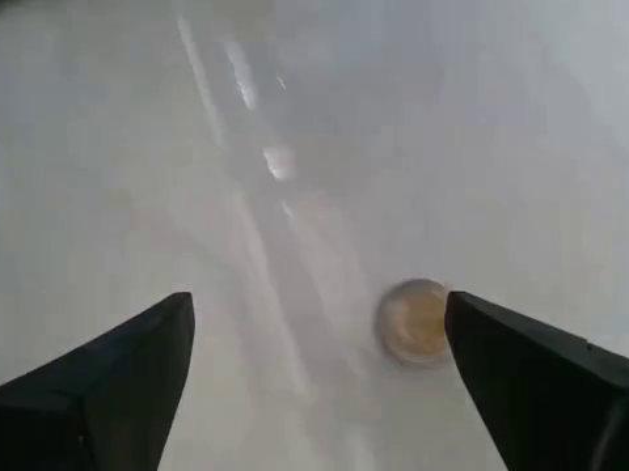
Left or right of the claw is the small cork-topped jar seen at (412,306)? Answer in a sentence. With the gripper as reference, the small cork-topped jar seen at (412,306) sits to the right.
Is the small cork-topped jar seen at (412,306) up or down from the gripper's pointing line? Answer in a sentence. For pointing at the small cork-topped jar seen at (412,306), the required vertical shift in gripper coordinates is down.
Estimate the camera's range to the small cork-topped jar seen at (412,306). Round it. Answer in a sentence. The z-distance from the camera to the small cork-topped jar seen at (412,306) is 24 cm.
